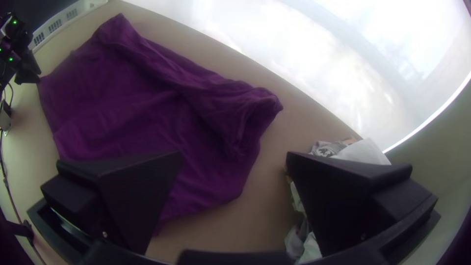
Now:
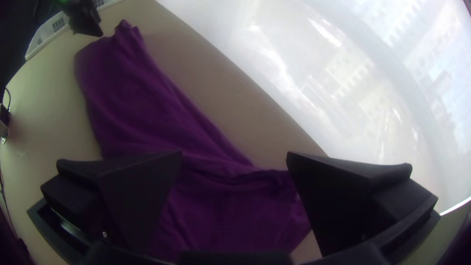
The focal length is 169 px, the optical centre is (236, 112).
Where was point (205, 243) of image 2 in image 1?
[197, 126]
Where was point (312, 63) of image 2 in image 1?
[256, 26]
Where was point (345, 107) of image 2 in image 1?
[289, 52]
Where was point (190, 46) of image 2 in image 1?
[164, 25]
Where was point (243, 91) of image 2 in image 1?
[206, 43]
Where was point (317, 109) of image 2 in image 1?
[268, 60]
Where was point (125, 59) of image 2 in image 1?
[123, 34]
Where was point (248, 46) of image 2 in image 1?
[205, 27]
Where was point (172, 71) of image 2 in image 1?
[156, 39]
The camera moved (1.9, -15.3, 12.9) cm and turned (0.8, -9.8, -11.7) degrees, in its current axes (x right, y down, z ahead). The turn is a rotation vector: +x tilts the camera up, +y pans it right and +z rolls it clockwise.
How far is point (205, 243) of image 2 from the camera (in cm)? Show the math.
Same point in image 1: (197, 126)
Lens distortion: too large to triangulate
Depth ≈ 16.9 cm
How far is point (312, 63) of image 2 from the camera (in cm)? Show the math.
Same point in image 1: (256, 26)
Lens distortion: too large to triangulate
Depth ≈ 45.4 cm
